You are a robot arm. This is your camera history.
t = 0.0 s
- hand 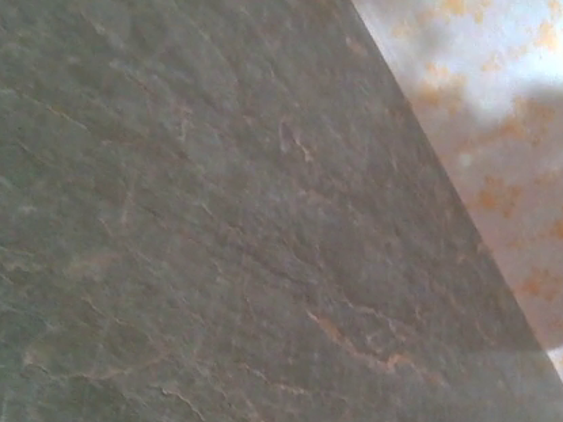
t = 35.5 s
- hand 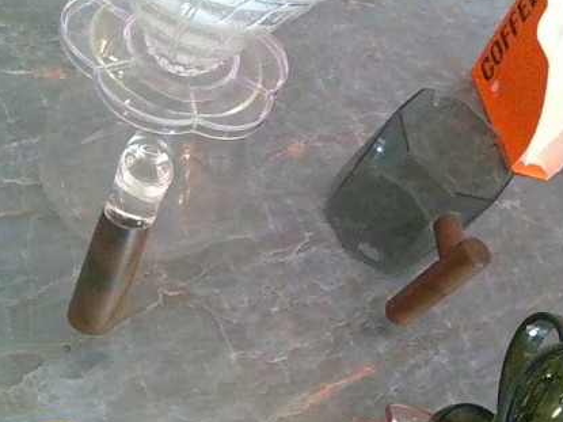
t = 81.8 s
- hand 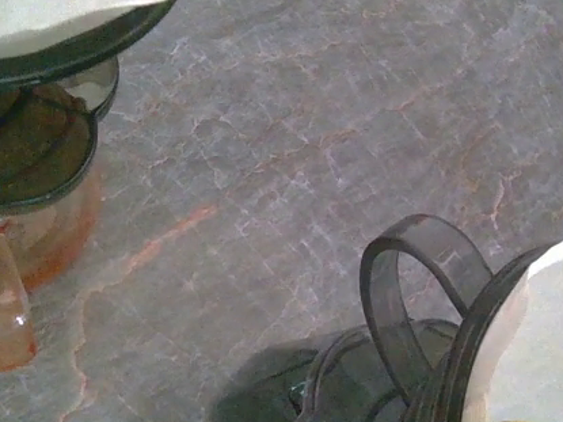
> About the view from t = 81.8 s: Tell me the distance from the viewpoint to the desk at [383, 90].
35.9 cm
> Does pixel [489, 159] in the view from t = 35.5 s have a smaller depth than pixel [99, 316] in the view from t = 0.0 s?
no
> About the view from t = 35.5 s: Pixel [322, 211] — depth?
37.7 cm
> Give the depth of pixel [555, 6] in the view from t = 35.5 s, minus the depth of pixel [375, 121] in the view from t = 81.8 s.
8.4 cm
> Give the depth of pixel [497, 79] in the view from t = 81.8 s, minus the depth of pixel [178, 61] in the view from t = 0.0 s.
10.1 cm
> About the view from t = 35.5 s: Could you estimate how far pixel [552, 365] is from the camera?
16.8 cm
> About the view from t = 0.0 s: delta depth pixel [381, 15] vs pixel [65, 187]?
29.4 cm
